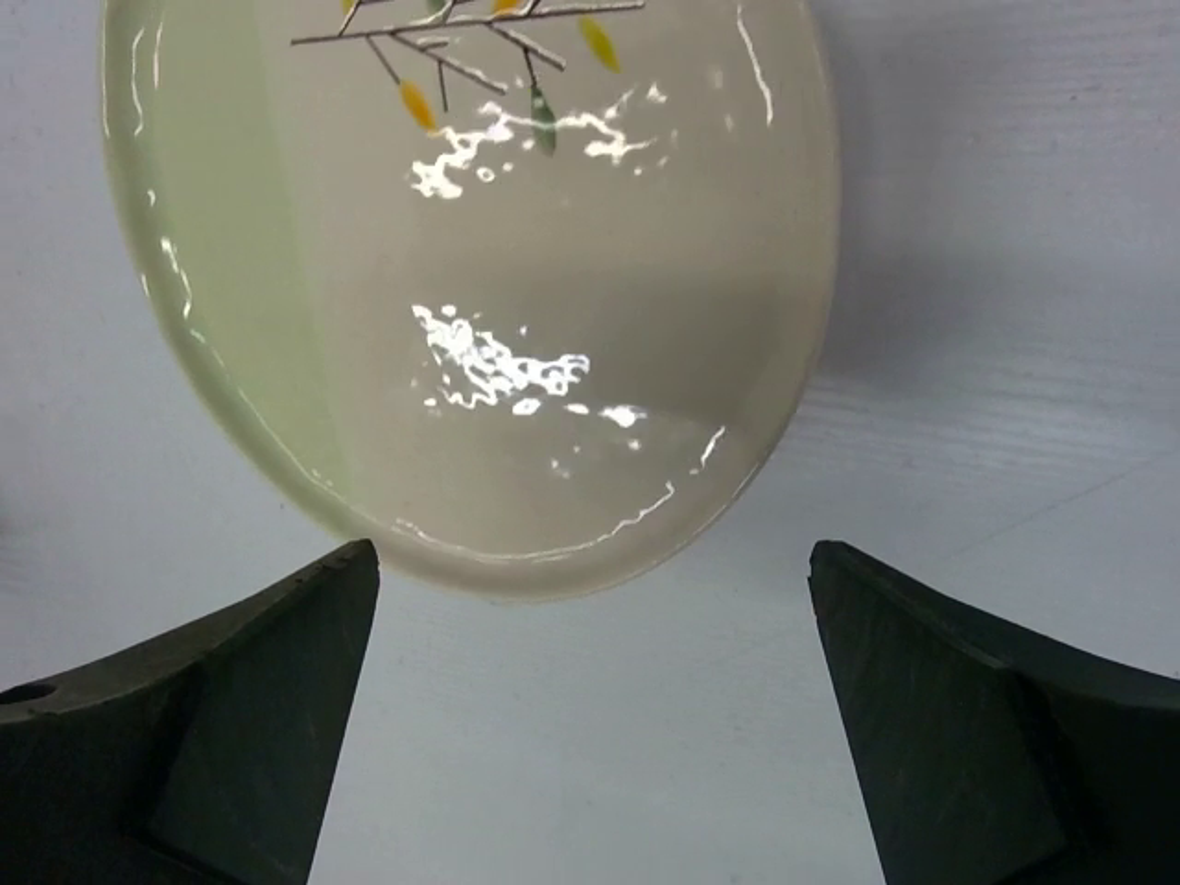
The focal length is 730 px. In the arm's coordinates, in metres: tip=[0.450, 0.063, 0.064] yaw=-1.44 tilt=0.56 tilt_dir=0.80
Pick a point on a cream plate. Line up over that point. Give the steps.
Cream plate: pixel (485, 262)
Where the gripper would land: (668, 453)
Error right in the picture ≈ -0.053 m
Error up in the picture ≈ 0.048 m
Picture right, in the arm's axes = (cos(yaw), sin(yaw)) = (cos(-1.44), sin(-1.44)) = (0.130, -0.991)
Picture up, in the arm's axes = (-sin(yaw), cos(yaw)) = (0.991, 0.130)
Move = error right × picture right + error up × picture up = -0.053 × (0.130, -0.991) + 0.048 × (0.991, 0.130) = (0.041, 0.059) m
Target = tip + move = (0.450, 0.063) + (0.041, 0.059) = (0.491, 0.122) m
Length of the move = √(0.041² + 0.059²) = 0.072 m
Already lined up (within 0.02 m)? 0.072 ≥ 0.02, so no
